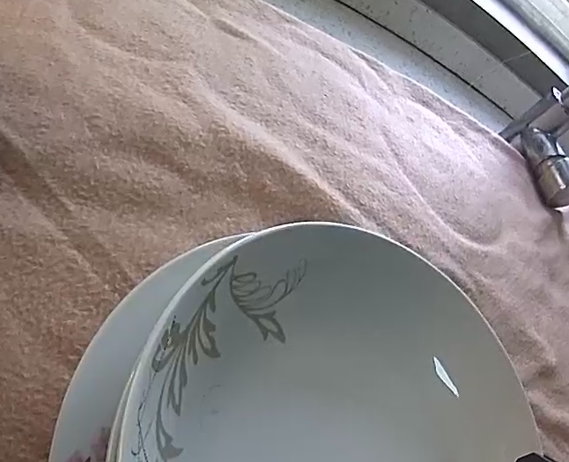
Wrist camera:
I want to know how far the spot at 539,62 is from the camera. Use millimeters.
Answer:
About 572 millimeters.
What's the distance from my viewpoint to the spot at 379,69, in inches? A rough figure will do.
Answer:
Maybe 16 inches.
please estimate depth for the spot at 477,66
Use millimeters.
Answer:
Looks like 576 millimeters.
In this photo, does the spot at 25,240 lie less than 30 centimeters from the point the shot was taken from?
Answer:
Yes
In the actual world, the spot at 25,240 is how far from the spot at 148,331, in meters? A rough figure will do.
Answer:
I get 0.07 meters.
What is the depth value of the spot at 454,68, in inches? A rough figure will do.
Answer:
The depth is 23 inches.
